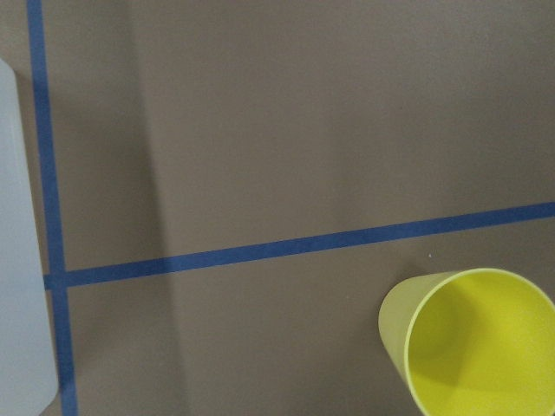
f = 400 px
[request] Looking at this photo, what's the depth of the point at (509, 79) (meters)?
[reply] It's about 0.276 m away.
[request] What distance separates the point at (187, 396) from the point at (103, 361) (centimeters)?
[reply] My estimate is 5.7 cm.
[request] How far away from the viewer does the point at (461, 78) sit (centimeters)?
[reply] It's roughly 27.5 cm from the lens.
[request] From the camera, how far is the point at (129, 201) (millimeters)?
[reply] 262 mm from the camera.
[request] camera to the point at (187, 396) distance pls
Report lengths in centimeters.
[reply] Depth: 25.4 cm.
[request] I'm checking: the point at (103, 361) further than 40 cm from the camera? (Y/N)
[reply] N.
